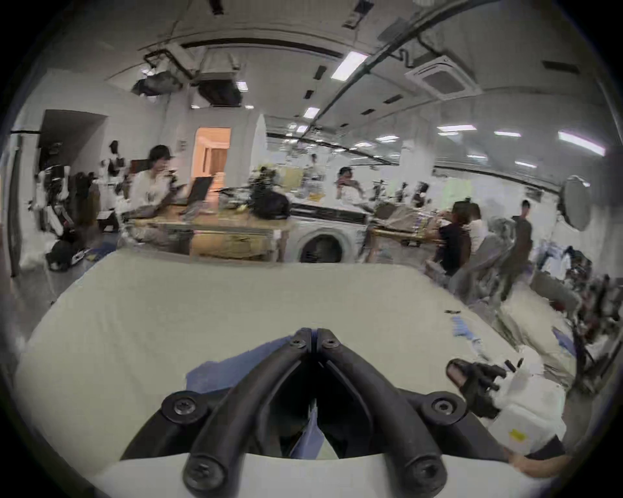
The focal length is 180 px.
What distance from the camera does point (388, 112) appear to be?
616.9 cm

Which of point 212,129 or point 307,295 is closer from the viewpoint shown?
point 307,295

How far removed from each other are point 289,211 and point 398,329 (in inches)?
36.72

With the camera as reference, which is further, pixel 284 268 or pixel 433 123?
pixel 433 123

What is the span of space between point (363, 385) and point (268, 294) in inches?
26.14

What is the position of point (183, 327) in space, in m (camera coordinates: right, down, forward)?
(-0.376, 0.229, 0.428)

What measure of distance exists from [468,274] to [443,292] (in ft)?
1.05

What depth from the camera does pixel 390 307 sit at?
2.376ft

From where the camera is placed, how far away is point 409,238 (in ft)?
4.75

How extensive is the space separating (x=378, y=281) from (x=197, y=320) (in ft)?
2.80

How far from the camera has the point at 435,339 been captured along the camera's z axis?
54.6cm

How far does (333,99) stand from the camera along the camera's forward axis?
4401 millimetres

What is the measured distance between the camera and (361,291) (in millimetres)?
820

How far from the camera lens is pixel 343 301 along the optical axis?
2.399 ft

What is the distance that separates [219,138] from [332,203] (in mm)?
5518

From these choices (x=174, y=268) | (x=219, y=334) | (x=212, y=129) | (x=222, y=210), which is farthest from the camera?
(x=212, y=129)

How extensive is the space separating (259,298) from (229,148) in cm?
583.4

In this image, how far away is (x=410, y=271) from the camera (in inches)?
45.05

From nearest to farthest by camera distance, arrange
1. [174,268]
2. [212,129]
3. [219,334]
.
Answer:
[219,334], [174,268], [212,129]

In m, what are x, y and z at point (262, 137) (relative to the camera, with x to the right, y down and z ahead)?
(-1.835, -4.232, 5.984)

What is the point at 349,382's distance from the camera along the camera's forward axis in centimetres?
6.4

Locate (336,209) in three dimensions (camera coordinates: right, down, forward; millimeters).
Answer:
(176, -276, 1260)

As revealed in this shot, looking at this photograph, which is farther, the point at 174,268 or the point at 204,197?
the point at 204,197
